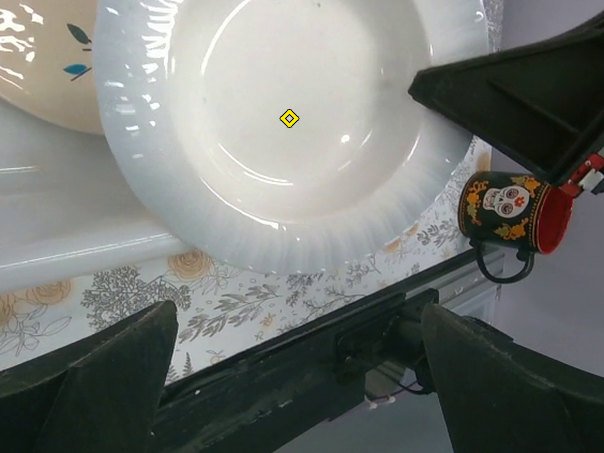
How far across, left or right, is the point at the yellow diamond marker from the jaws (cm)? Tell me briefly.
About 0.6 cm left, I think.
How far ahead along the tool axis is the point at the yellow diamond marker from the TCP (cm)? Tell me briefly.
The point at the yellow diamond marker: 11.0 cm.
